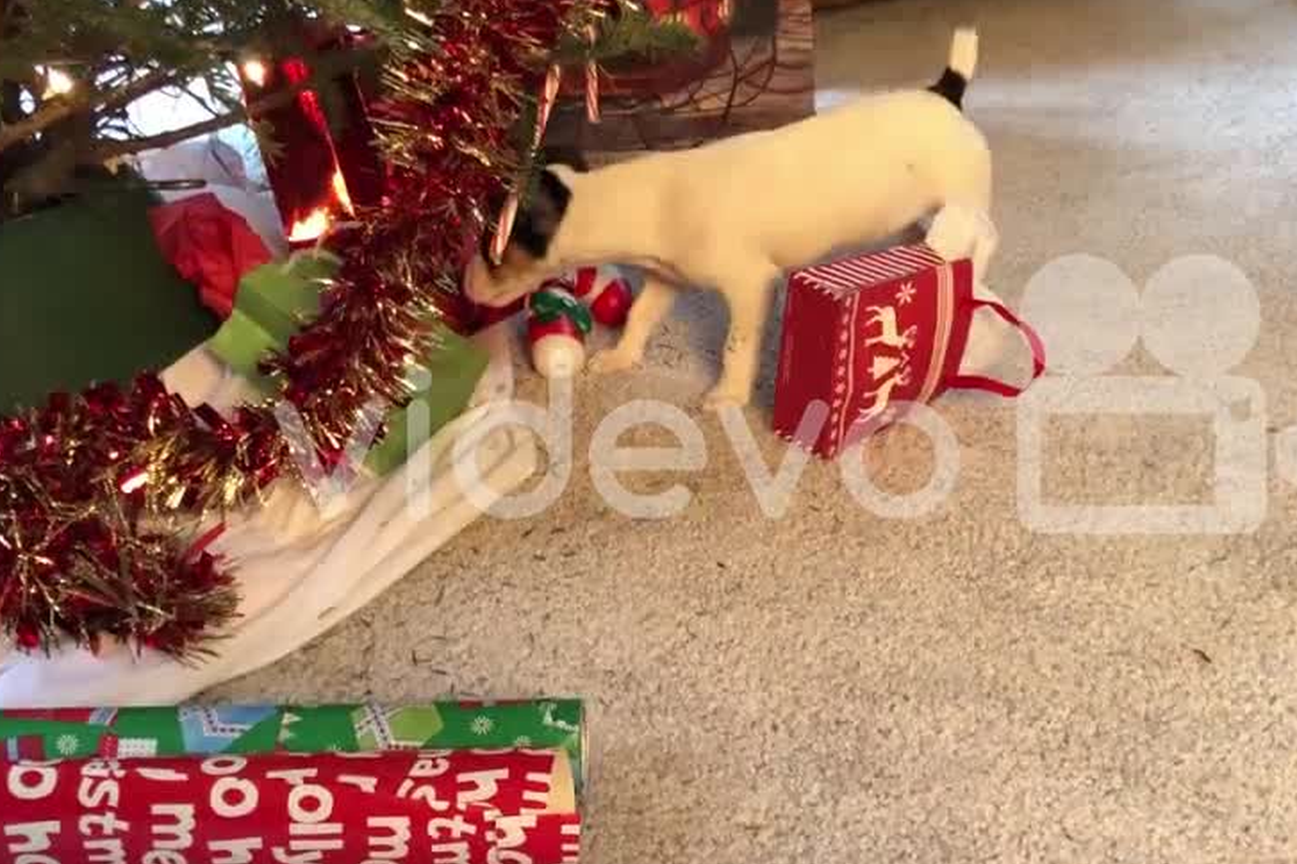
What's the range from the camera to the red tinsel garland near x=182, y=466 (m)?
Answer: 1.374 m
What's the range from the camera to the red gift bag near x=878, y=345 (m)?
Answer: 1.489 m
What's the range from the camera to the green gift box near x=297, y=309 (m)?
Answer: 1.493 m
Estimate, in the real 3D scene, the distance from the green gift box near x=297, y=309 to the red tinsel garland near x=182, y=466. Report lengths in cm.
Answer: 15.9 cm
